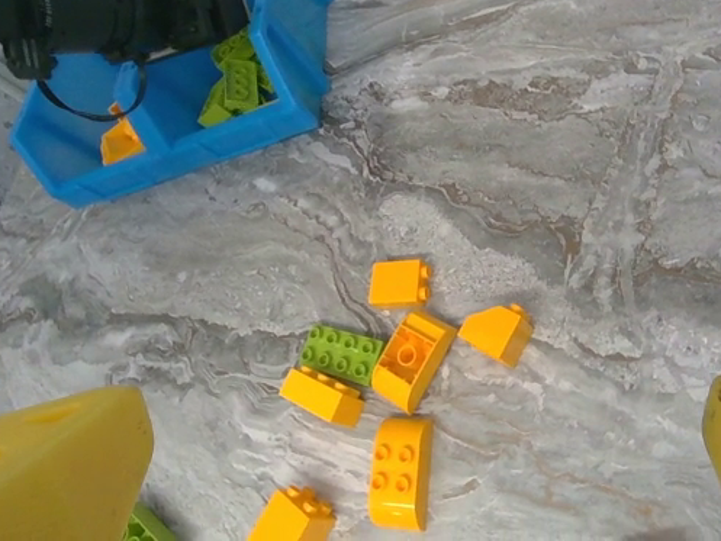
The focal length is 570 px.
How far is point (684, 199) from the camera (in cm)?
36.6
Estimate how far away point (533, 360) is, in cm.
35.7
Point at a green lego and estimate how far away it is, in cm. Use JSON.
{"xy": [340, 353], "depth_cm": 40.5}
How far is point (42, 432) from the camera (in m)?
0.073
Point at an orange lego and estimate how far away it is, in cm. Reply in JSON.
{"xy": [398, 493], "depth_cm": 33.2}
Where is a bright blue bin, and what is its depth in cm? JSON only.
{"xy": [68, 148], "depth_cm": 60.4}
